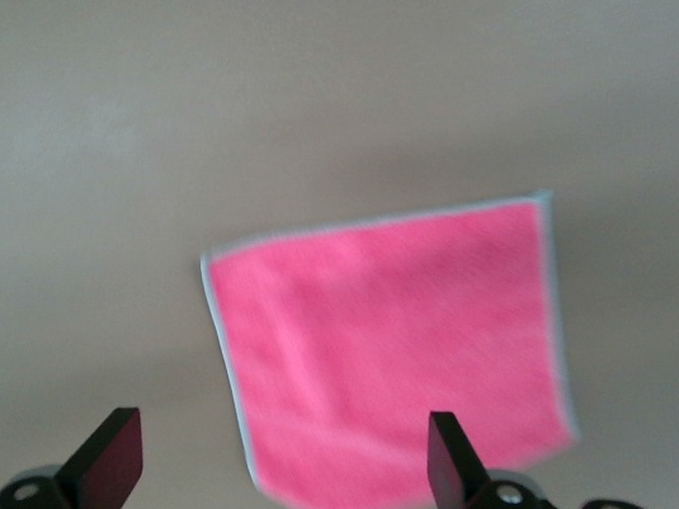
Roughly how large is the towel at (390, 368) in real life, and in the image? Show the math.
Physical size ~ 24.0 cm
Opposite edges: (232, 393), (560, 342)
Size in the image = sqrt((560 - 232)**2 + (393 - 342)**2) = 332 px
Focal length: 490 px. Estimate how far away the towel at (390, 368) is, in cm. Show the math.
Depth = focal length * physical size / size in the image = 490 * 24.0 / 332 = 35.4 cm
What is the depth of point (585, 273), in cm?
34.3
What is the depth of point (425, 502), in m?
0.38
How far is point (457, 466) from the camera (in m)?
0.12
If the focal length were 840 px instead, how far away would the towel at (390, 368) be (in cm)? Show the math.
Depth = focal length * physical size / size in the image = 840 * 24.0 / 332 = 60.7 cm
